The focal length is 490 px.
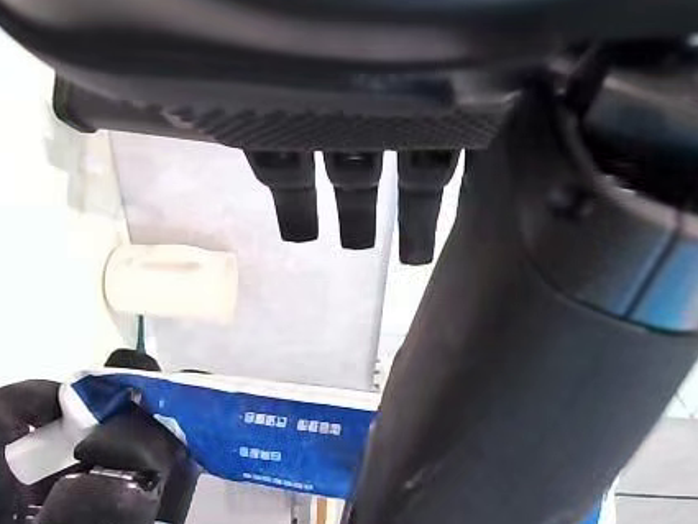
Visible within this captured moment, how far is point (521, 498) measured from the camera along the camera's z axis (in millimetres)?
69

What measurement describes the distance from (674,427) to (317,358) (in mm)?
550

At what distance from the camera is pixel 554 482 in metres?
0.07

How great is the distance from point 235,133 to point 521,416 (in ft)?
0.18

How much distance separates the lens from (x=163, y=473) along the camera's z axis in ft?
0.43

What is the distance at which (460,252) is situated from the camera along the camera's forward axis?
63 millimetres

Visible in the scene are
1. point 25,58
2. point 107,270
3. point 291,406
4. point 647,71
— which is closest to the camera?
point 647,71

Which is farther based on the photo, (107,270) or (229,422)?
(107,270)

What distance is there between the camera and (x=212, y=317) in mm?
592

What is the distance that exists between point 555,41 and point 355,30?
1.9 centimetres

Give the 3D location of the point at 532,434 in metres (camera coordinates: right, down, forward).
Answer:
(0.024, 0.023, 0.062)

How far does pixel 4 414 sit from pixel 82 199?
0.42 meters

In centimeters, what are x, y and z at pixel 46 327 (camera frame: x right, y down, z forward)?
(-28.8, 6.4, 49.5)

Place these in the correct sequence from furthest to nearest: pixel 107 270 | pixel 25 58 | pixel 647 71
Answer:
pixel 107 270
pixel 25 58
pixel 647 71

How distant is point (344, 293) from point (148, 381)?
0.45 m

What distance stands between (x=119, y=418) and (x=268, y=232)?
419 mm

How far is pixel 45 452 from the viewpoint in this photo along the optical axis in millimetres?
151

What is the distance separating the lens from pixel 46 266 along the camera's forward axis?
0.48 meters

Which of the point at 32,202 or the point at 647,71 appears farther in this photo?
the point at 32,202

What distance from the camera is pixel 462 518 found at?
74 millimetres

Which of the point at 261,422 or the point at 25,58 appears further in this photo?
the point at 25,58

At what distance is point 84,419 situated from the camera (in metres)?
0.14

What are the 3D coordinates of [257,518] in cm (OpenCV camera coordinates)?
(-14.8, 41.8, 79.0)
